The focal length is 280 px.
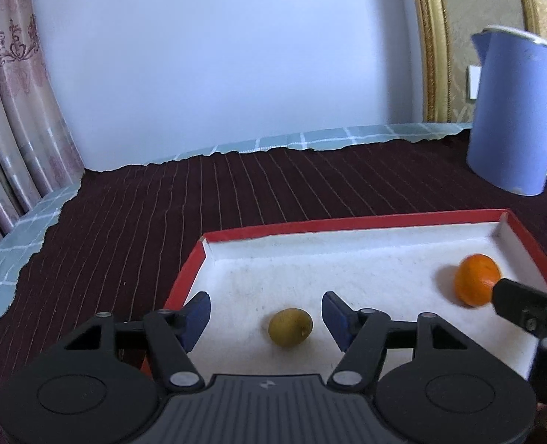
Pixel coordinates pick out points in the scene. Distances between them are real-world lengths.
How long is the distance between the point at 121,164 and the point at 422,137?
940 millimetres

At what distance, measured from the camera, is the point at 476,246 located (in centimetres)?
21.9

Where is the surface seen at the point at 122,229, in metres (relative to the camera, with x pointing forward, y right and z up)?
(0.348, -0.211, -0.010)

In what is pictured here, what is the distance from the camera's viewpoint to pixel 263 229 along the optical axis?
244 millimetres

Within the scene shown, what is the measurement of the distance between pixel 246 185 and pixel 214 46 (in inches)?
20.09

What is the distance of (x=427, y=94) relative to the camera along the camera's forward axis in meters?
0.542

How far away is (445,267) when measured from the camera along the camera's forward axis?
20.8 centimetres

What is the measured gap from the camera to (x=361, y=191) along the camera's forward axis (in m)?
0.329

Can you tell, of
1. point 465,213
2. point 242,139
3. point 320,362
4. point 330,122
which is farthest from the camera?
point 242,139

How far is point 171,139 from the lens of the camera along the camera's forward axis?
82.0 cm

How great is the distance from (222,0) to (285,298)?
74.1 cm

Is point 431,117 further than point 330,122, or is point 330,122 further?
point 330,122

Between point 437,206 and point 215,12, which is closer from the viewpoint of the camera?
point 437,206

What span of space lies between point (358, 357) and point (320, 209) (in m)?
0.250

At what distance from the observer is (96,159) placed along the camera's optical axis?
884 mm

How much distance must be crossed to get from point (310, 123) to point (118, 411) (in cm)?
78.7

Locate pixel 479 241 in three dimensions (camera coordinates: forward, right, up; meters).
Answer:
(0.222, 0.207, -0.017)

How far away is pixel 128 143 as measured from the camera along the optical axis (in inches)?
33.02

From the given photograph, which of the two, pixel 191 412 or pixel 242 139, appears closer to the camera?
pixel 191 412

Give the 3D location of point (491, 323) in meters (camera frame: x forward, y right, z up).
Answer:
(0.154, 0.170, -0.077)

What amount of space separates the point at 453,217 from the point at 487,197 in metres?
0.130

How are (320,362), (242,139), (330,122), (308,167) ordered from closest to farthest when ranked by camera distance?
(320,362)
(308,167)
(330,122)
(242,139)

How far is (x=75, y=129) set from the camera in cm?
81.0
